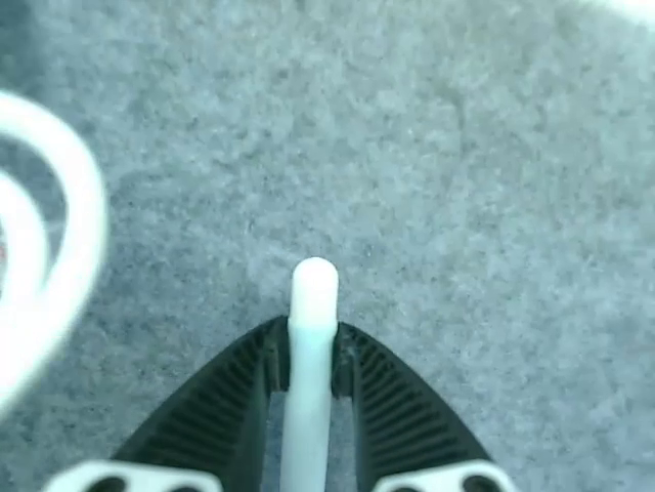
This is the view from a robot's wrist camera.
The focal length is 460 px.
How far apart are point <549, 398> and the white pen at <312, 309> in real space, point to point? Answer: 8.6 centimeters.
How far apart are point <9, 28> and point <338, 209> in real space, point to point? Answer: 10.5 centimeters.
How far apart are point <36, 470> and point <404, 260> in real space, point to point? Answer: 14.5 centimeters.
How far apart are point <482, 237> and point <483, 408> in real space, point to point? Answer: 5.7 centimeters.
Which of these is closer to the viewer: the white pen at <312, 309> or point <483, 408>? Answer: The white pen at <312, 309>.
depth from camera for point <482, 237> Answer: 13.8 centimeters.
